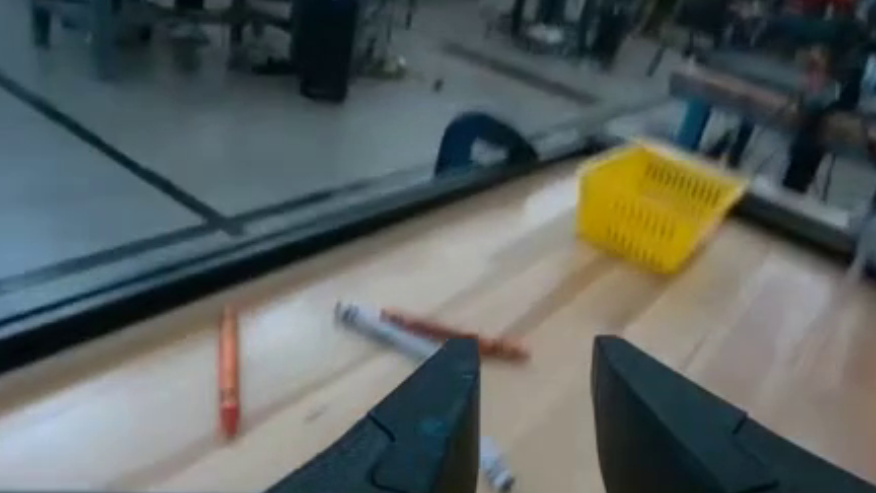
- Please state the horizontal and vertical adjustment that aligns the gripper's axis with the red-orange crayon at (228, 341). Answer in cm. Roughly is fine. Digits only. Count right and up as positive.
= [-14, -10]
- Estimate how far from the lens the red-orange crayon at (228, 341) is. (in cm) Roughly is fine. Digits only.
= 33
